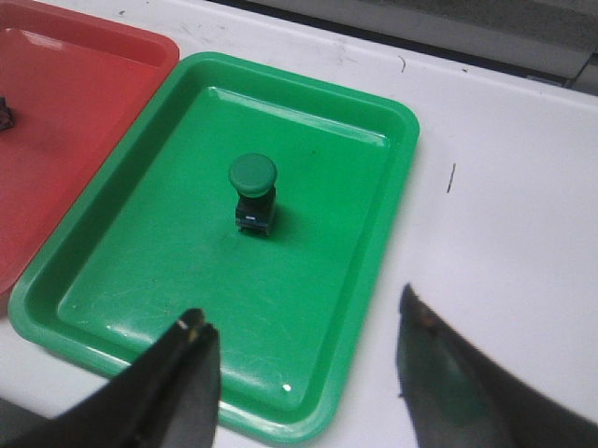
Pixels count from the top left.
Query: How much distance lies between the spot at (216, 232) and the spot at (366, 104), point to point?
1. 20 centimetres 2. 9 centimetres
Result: 1. 20 centimetres
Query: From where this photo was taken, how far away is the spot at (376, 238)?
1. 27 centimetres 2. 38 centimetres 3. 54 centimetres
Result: 2. 38 centimetres
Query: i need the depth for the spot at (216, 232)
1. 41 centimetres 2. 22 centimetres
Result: 1. 41 centimetres
